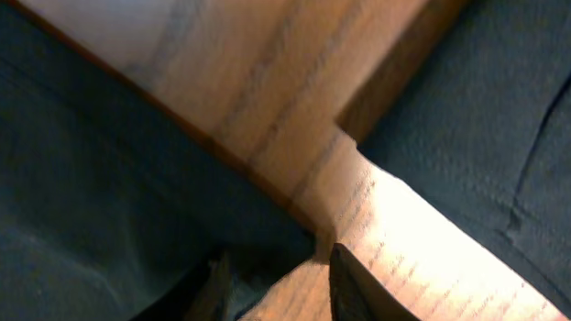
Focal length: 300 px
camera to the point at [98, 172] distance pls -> ~8.9 centimeters
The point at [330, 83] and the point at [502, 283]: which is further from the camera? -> the point at [502, 283]
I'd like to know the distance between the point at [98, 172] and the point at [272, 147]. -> ~5.4 centimeters
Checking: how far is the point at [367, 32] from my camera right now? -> ~7.2 centimeters
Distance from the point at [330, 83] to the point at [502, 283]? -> ~8.7 centimeters
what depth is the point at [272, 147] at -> ~8.6 centimeters
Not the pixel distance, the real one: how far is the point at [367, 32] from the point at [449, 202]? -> ~4.7 centimeters
